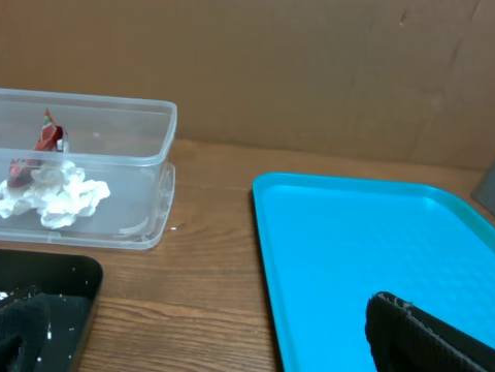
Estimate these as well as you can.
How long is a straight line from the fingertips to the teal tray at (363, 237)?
Close to 0.369 metres.
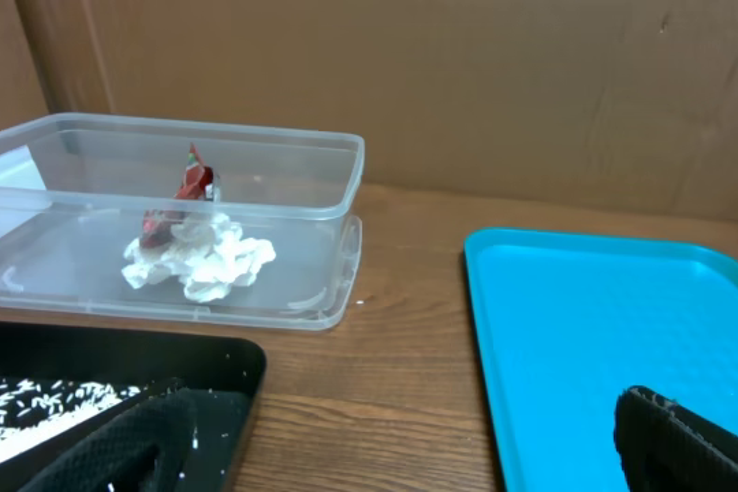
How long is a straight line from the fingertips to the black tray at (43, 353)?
Close to 0.309 metres.
